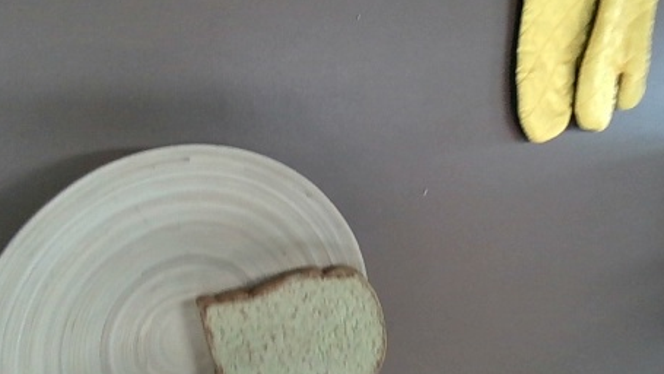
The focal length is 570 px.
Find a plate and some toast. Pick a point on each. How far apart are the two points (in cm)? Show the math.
Plate: pixel (76, 320), depth ~ 38.1 cm
Toast: pixel (295, 346), depth ~ 45.6 cm
Difference across the image ~ 14.8 cm
Depth difference = 45.6 - 38.1 = 7.5 cm
Distance = sqrt(difference across the image**2 + depth difference**2) = sqrt(14.8**2 + 7.5**2) = 16.6 cm
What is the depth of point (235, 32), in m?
0.436
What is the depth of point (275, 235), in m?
0.454
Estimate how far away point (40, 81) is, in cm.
36.7
